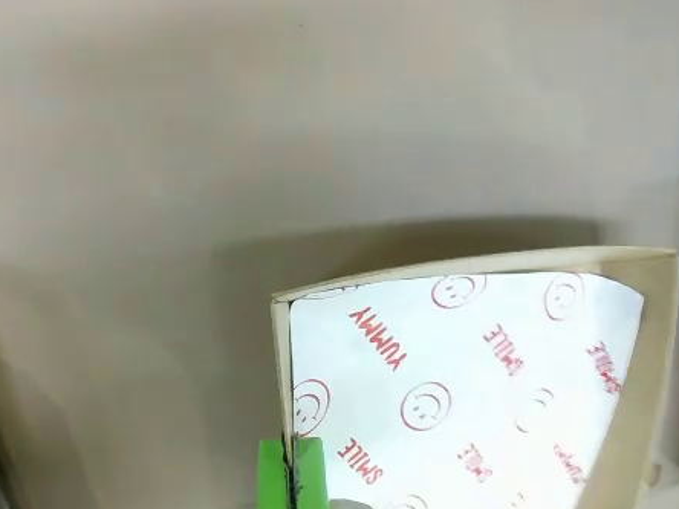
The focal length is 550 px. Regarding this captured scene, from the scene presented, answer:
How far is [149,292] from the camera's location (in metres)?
0.163

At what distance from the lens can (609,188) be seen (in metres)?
0.178

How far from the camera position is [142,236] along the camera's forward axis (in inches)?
6.27

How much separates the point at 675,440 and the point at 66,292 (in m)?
0.252

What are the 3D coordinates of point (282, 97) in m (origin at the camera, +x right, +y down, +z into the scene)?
(-0.016, -0.046, 0.158)

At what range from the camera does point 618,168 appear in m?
0.177

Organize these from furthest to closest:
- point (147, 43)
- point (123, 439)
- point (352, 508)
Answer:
point (123, 439), point (147, 43), point (352, 508)

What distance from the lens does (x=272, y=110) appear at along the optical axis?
15.8 cm

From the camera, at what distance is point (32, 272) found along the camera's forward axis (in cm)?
15.6

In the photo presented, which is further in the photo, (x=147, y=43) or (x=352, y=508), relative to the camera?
(x=147, y=43)

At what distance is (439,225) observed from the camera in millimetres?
172

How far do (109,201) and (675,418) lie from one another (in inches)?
9.35

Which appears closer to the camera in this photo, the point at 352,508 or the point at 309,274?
the point at 352,508

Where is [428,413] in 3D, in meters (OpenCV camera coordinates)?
(0.029, 0.049, 0.167)

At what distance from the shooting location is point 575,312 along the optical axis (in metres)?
0.170

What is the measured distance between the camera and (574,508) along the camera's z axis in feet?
0.616

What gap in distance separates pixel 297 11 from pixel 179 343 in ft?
0.355

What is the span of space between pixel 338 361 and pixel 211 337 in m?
0.042

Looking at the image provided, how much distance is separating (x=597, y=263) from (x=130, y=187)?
0.490 ft

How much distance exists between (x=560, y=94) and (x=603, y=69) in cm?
2.1

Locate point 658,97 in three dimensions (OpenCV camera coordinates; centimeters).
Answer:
(11.7, -5.9, 17.5)

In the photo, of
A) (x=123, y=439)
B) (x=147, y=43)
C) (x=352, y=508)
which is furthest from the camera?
(x=123, y=439)

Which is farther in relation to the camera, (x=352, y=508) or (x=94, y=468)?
(x=94, y=468)
